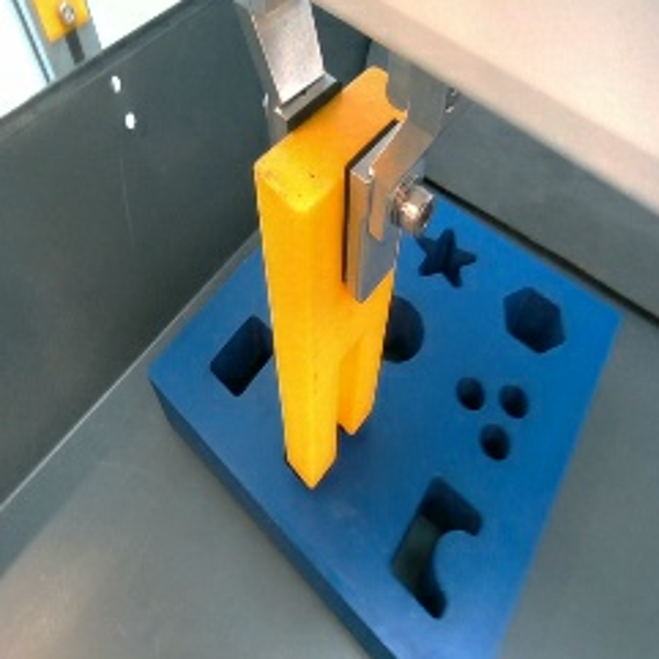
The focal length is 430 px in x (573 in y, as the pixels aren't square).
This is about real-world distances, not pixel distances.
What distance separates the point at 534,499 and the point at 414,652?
93 millimetres

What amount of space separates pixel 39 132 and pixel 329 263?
0.712ft

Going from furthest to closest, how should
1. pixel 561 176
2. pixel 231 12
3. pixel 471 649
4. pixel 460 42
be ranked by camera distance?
pixel 561 176
pixel 231 12
pixel 471 649
pixel 460 42

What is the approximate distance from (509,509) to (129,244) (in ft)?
0.926

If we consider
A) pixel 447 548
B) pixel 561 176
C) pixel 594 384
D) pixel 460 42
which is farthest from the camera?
pixel 561 176

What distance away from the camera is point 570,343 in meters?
0.286

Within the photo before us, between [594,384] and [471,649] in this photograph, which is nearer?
[471,649]

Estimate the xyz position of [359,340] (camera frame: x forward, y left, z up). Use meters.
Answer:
(0.183, -0.013, -0.003)

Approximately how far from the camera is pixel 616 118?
6.2 centimetres

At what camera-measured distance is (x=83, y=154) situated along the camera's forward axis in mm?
266

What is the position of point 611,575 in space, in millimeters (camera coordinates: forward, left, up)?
(268, -175, -115)

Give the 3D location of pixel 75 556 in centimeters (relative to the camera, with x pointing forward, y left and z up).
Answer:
(26.4, 16.2, -10.9)

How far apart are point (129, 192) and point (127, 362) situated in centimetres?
9.8

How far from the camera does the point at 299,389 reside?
171mm

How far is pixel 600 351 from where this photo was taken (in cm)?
28.3

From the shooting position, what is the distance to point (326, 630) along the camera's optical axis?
249 mm

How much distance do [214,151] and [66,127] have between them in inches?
4.41

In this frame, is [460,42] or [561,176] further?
[561,176]

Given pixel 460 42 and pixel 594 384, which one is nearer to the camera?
pixel 460 42

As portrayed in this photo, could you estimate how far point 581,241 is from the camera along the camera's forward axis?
37.3 cm

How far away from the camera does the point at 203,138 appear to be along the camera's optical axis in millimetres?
333

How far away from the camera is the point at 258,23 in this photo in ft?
0.363

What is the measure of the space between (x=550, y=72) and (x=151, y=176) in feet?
0.973
